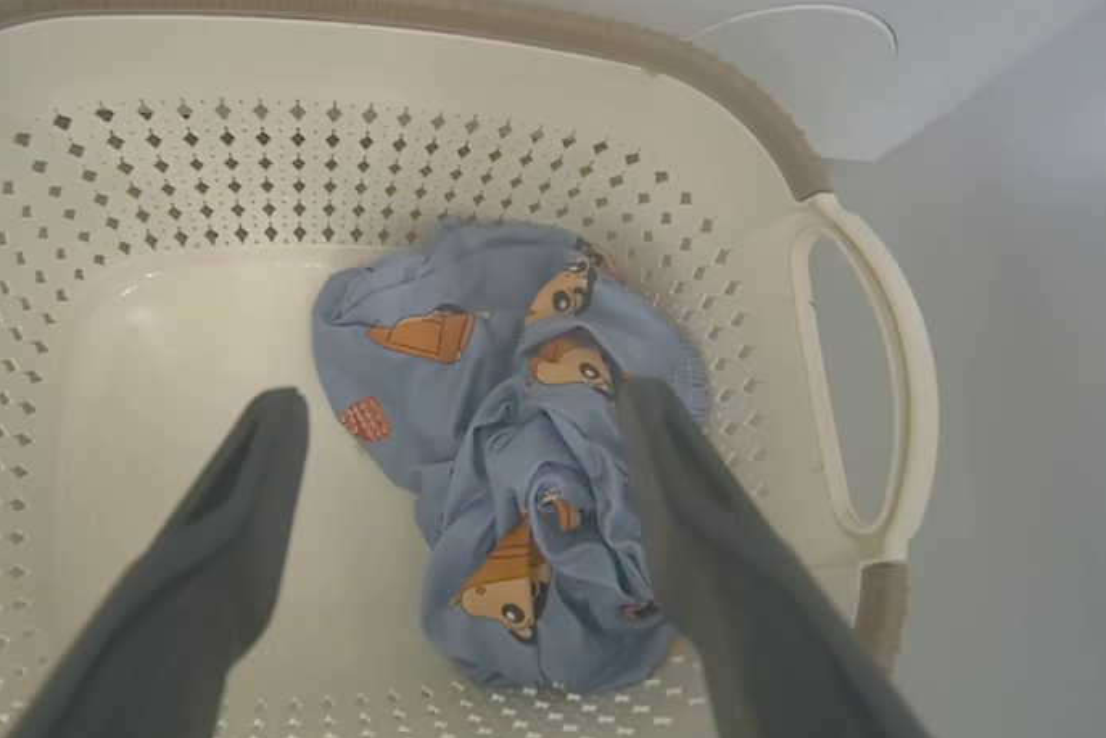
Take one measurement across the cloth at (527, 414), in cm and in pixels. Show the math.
Actual span: about 16.9 cm
Opposite edges: (449, 225), (638, 680)
Span in pixels = sqrt((638 - 449)^2 + (680 - 225)^2) = 493 px
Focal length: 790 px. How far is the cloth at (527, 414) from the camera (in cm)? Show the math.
Distance = focal length * actual span / span in pixels = 790 * 16.9 / 493 = 27.1 cm
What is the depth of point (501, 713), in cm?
26.4
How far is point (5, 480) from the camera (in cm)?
25.9
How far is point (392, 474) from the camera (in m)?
0.31
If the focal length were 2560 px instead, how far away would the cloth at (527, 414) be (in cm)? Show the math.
Distance = focal length * actual span / span in pixels = 2560 * 16.9 / 493 = 87.8 cm
